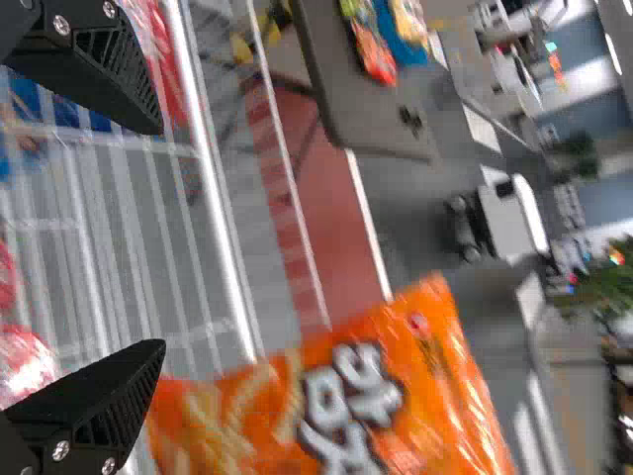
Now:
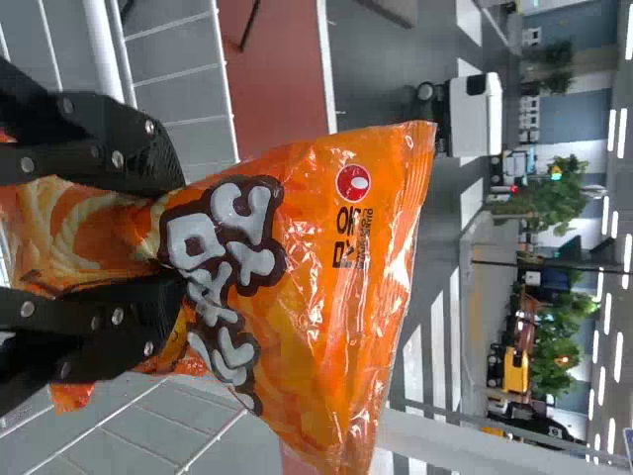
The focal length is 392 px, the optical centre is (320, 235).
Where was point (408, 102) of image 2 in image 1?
[443, 214]
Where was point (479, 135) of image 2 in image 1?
[520, 231]
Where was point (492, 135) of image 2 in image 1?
[533, 229]
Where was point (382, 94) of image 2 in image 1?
[416, 211]
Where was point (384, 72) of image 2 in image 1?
[414, 192]
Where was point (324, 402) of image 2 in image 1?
out of view
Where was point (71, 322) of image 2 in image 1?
out of view
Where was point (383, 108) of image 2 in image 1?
[420, 224]
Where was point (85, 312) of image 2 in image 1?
on the gripper
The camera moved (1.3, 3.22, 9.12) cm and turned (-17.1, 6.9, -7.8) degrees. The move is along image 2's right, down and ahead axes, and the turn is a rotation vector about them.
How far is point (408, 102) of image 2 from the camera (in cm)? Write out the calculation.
Same point in image 1: (443, 214)
Lens distortion: small
With the camera's turn undone = (443, 214) rotated by (17.1, -6.9, 7.8) degrees = (408, 109)
Disparity in y = 109 - 102 = 7 px, too small to triangulate
Estimated depth: about 337.5 cm
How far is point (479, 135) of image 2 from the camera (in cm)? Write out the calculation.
Same point in image 1: (520, 231)
Lens distortion: small
With the camera's turn undone = (520, 231) rotated by (17.1, -6.9, 7.8) degrees = (476, 138)
Disparity in x = 476 - 479 = -3 px, too small to triangulate
Estimated depth: about 333.3 cm
